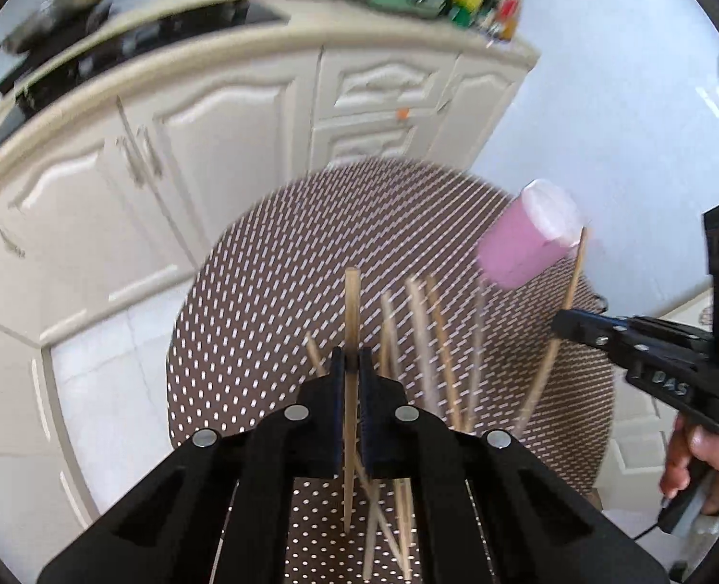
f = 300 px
what depth is the point at [204, 409] at
Answer in a sentence.

Judging by eye, the point at [204, 409] is 21.5cm from the camera.

What's the straight distance from the point at [204, 409] over to the round dotted table seen at [254, 332]? Answer in a sentence.

The straight-line distance between the point at [204, 409] and the round dotted table seen at [254, 332] is 8.5cm.

As seen in the photo, which lies farther from the camera: the round dotted table seen at [254, 332] or the point at [560, 296]? Answer in a sentence.

In this photo, of the round dotted table seen at [254, 332] and the point at [560, 296], the more distant one is the point at [560, 296].

